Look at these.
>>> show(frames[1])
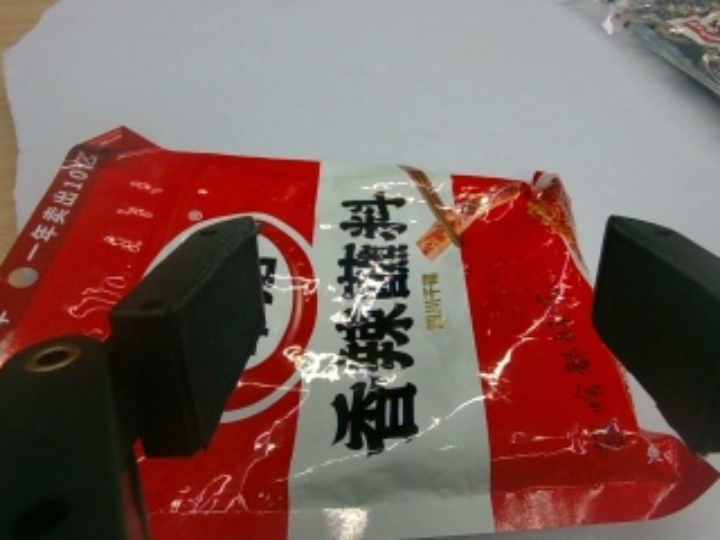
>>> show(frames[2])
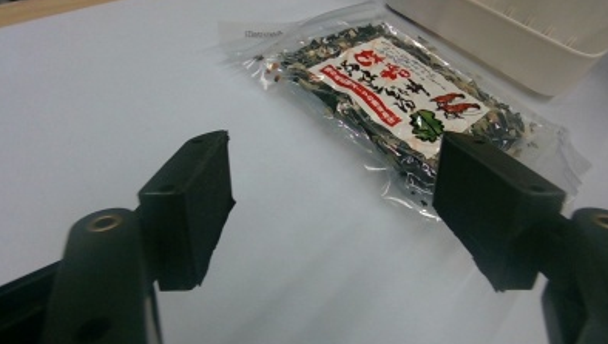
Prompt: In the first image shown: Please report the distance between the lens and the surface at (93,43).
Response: about 0.276 meters

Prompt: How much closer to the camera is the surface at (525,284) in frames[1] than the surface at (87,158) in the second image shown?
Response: 0.038 meters

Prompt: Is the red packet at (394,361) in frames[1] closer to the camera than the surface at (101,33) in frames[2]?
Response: yep

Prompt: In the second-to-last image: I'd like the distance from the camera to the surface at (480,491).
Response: about 0.139 meters

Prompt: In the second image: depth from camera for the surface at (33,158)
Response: about 0.202 meters

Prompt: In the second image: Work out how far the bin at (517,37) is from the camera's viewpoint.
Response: about 0.293 meters

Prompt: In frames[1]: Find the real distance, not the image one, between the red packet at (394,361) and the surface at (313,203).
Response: about 0.081 meters

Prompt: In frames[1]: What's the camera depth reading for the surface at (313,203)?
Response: about 0.209 meters

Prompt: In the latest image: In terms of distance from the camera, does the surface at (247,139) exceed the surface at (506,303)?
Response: yep

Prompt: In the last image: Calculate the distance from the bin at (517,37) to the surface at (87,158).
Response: about 0.354 meters

